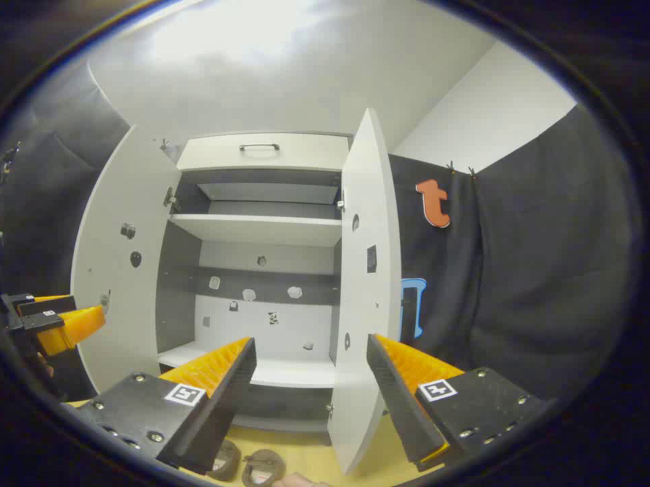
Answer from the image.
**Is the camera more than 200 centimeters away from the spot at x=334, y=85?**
No.

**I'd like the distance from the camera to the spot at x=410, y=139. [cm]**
176.5 centimeters.

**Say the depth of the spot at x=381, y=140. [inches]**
11.8 inches.

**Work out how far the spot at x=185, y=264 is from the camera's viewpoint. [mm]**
602 millimeters.

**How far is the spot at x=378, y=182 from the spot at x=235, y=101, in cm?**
181.3 centimeters.

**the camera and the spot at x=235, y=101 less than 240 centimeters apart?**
Yes.

